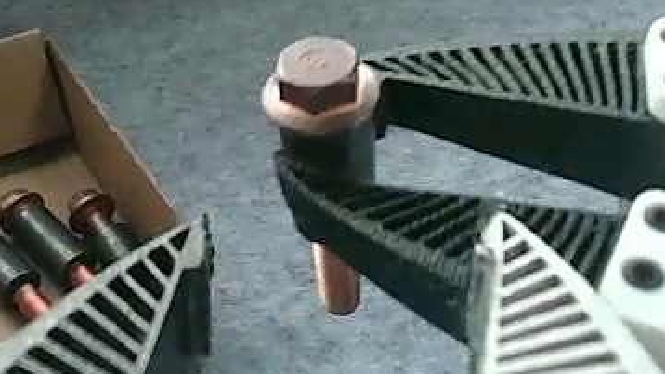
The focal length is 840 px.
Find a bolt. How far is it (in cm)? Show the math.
Position in the image: (316, 66)
Edge pixels: (275, 76), (355, 76)
Size in pixels = 355 - 275 = 80 px
True size ≈ 1.4 cm
Depth = focal length * true size / size in pixels = 840 * 1.4 / 80 = 14.7 cm
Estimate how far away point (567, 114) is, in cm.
14.6
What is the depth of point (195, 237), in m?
0.123
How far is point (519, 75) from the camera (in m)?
0.156
